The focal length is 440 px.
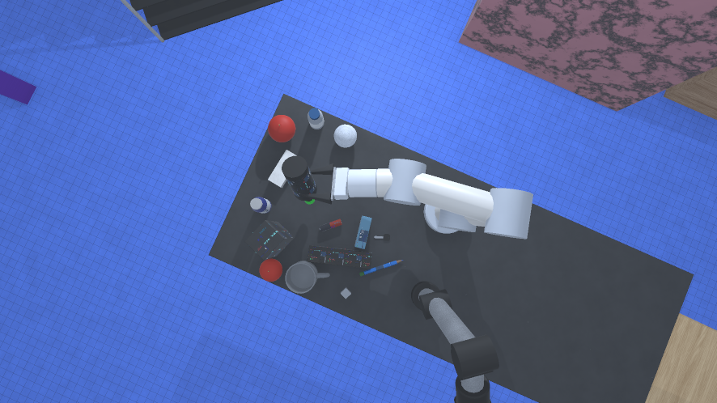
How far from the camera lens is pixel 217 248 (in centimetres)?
126.8

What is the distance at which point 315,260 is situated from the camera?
123.1cm

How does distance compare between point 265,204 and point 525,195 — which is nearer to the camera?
point 525,195

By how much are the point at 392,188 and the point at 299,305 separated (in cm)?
110.5

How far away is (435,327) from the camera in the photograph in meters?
1.265

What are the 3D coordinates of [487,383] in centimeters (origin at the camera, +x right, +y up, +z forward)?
(27.6, -39.0, 93.4)

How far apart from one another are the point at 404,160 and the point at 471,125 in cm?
111.1

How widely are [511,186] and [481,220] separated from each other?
1122 mm

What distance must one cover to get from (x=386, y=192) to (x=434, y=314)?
1.042ft

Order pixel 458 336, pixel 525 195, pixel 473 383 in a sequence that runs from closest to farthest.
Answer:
1. pixel 458 336
2. pixel 473 383
3. pixel 525 195

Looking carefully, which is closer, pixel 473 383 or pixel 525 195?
pixel 473 383

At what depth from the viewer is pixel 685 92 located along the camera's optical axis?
2001 mm

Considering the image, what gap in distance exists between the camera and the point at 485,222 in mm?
1029

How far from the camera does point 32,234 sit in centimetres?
200.2

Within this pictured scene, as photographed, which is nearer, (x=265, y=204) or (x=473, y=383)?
(x=473, y=383)

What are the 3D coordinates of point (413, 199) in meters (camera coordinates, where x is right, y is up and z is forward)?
(0.135, 0.005, 1.081)

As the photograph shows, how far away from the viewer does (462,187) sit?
1.043 meters

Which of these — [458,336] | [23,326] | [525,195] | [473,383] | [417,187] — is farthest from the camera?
[23,326]

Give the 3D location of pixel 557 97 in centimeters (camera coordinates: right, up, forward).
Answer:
(95.1, 49.8, 209.4)

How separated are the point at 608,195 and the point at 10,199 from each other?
278.7 centimetres

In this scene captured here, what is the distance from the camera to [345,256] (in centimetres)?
123.3

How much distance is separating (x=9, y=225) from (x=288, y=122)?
163.9cm

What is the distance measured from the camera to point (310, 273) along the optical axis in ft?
4.149
